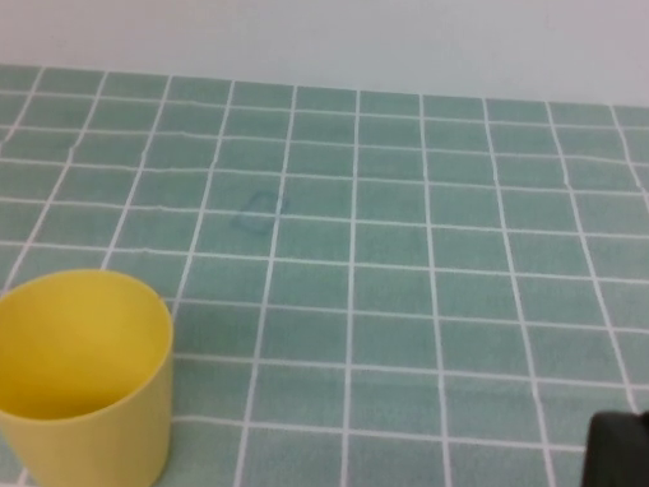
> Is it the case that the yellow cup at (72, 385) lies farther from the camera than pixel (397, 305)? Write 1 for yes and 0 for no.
0
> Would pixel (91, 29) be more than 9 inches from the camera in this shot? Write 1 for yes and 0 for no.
1
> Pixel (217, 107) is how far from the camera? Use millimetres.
584 millimetres
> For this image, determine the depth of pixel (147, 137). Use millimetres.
552 millimetres
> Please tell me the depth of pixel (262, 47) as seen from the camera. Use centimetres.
59.4 centimetres
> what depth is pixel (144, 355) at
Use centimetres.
34.2 centimetres
